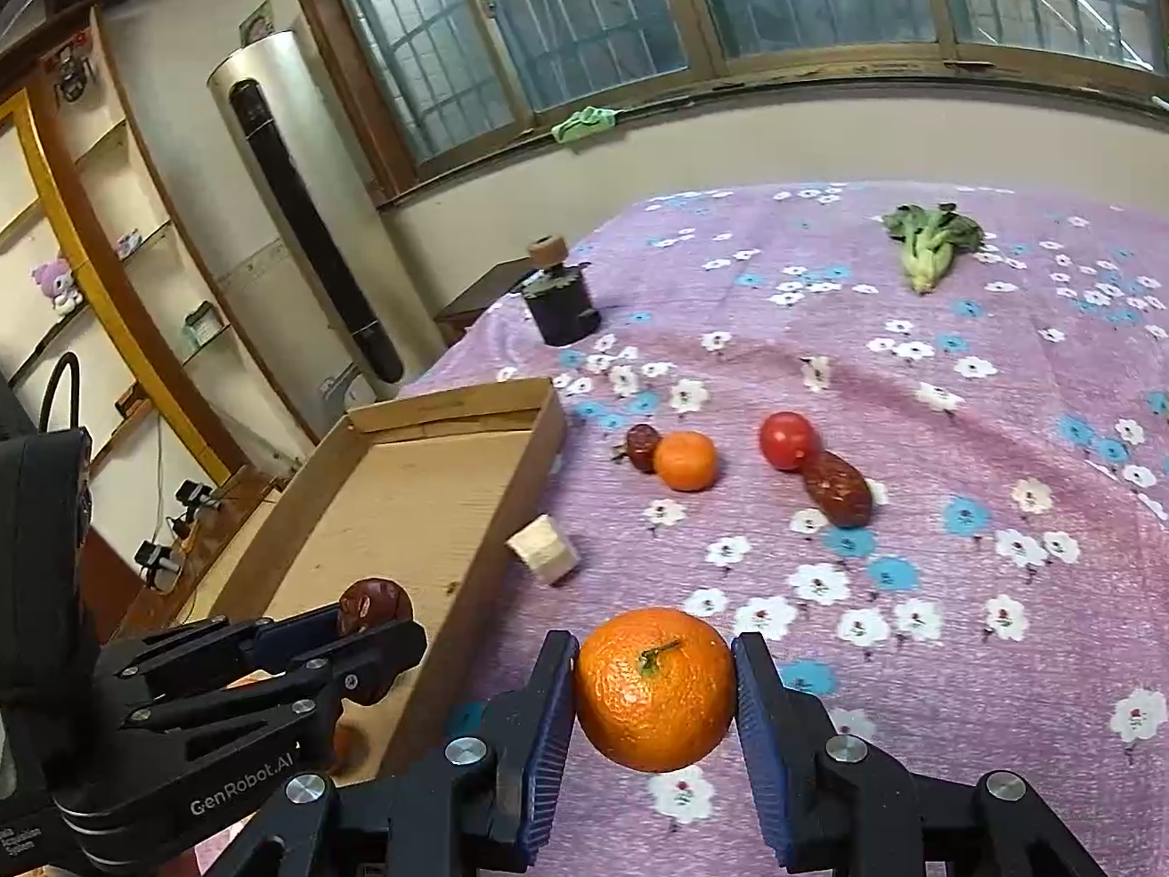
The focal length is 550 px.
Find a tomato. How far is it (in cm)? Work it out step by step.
Position in the image: (787, 436)
Edges: (765, 458), (807, 420)
Size in the image = sqrt((807 - 765)^2 + (458 - 420)^2) = 57 px
Actual size: about 2.9 cm
Distance from the camera = focal length * actual size / size in the image = 550 * 2.9 / 57 = 28.0 cm
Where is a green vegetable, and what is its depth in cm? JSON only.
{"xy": [930, 235], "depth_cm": 39.0}
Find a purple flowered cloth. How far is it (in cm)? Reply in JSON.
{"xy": [1089, 601], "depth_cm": 17.6}
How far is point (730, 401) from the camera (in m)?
0.324
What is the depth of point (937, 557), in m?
0.219
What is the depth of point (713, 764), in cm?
18.8
